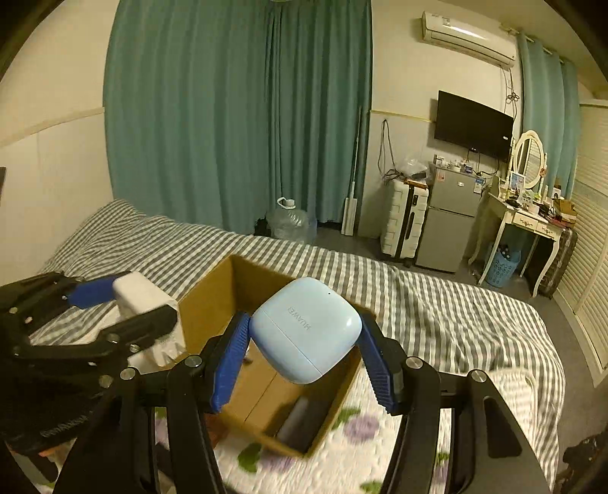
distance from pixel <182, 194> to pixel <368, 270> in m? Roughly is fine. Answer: 1.2 metres
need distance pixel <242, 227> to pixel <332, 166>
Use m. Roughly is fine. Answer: 1.0 metres
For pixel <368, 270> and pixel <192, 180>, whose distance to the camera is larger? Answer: pixel <192, 180>
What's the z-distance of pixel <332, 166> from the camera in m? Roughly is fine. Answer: 2.0 metres
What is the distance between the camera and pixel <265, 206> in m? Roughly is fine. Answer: 2.2 metres
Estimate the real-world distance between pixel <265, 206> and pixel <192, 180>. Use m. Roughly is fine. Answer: 1.0 metres
